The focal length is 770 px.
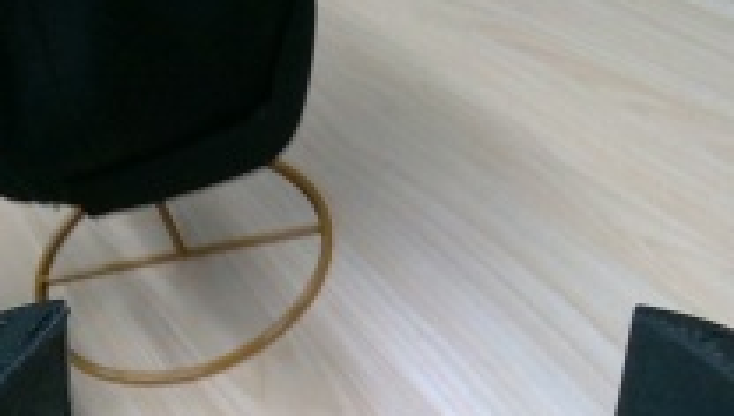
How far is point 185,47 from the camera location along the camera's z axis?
0.739 ft

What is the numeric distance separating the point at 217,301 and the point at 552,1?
0.974 feet

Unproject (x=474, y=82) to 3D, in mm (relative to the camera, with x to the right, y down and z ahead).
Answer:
(61, -72, 471)

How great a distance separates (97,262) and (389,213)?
0.160 metres

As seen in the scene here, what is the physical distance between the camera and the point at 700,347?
88 mm

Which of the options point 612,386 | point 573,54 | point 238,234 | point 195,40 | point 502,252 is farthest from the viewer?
point 573,54

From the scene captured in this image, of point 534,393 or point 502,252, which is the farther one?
point 502,252

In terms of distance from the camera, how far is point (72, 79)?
217mm

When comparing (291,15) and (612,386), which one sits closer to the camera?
(291,15)

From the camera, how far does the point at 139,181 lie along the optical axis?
0.254m

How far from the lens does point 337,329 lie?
35.3cm

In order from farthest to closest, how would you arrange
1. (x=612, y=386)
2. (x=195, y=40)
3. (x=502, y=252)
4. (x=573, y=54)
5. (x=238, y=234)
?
(x=573, y=54) > (x=238, y=234) > (x=502, y=252) > (x=612, y=386) > (x=195, y=40)

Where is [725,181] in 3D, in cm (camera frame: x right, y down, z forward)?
(16.9, -1.1, 39.3)

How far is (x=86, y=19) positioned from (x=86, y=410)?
199 millimetres

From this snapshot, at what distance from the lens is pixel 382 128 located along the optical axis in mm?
452

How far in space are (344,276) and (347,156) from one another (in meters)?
0.088

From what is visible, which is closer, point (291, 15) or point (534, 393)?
point (291, 15)

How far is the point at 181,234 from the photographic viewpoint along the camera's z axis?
16.19 inches

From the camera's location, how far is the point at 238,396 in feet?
1.091

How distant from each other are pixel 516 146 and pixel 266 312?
6.45 inches

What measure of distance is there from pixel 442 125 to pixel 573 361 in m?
0.168

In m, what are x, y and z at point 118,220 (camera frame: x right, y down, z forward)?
(-0.142, 0.007, 0.425)

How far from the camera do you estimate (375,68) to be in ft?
1.619
